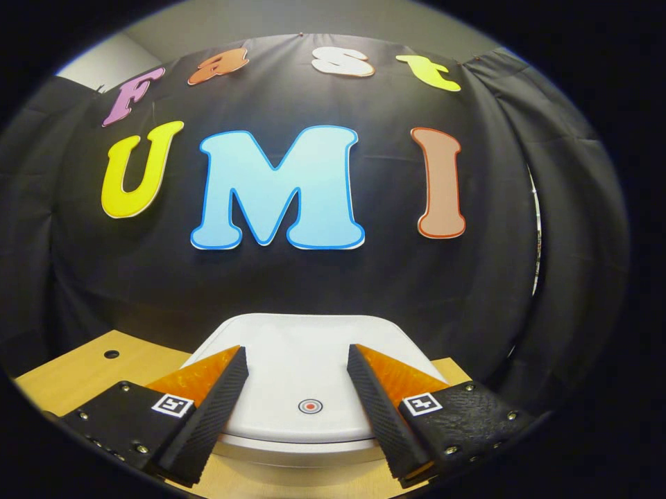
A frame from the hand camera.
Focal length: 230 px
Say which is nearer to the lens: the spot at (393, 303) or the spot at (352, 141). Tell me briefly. The spot at (352, 141) is nearer the lens.
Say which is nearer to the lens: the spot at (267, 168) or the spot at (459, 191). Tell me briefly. The spot at (267, 168) is nearer the lens.
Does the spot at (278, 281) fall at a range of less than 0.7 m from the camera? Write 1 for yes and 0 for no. 1
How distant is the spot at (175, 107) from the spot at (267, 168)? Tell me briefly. About 0.418 m.
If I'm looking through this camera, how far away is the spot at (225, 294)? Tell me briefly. It's 0.429 m away.
